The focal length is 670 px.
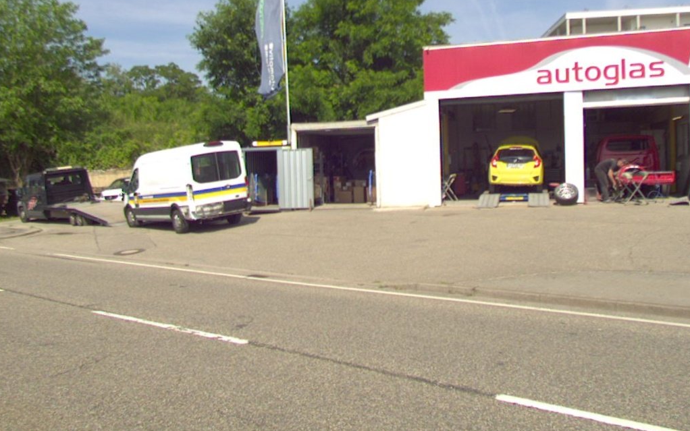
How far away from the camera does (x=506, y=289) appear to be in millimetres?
9624

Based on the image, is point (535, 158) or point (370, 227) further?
point (535, 158)

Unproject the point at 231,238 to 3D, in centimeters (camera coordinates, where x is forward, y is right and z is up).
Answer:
(1826, -306, -60)

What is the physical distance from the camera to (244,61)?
3160cm

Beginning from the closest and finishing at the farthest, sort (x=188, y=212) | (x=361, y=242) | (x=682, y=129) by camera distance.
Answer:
(x=361, y=242) < (x=188, y=212) < (x=682, y=129)

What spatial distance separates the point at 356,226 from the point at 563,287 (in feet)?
30.3

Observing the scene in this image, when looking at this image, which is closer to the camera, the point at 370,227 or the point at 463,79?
the point at 370,227

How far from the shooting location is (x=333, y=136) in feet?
77.4

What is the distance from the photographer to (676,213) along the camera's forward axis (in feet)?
55.4

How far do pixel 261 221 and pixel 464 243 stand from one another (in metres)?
8.27

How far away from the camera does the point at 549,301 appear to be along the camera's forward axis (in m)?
8.94

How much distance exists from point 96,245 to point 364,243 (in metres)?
8.45

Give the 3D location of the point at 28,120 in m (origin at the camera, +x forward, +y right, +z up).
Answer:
(35.74, -17.02, 4.99)

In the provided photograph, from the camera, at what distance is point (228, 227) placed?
20641 millimetres

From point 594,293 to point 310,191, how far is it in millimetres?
13754

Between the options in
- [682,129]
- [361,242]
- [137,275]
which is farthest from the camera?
[682,129]

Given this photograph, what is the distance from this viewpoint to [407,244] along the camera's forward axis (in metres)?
15.1

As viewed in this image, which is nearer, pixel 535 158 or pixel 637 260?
pixel 637 260

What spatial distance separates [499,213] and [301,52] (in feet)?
55.4

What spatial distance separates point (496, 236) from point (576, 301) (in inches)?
259

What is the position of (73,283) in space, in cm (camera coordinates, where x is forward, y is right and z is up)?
(1193, -482, -118)

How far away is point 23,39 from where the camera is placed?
33.8 meters

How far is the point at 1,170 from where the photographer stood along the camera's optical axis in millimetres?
36737
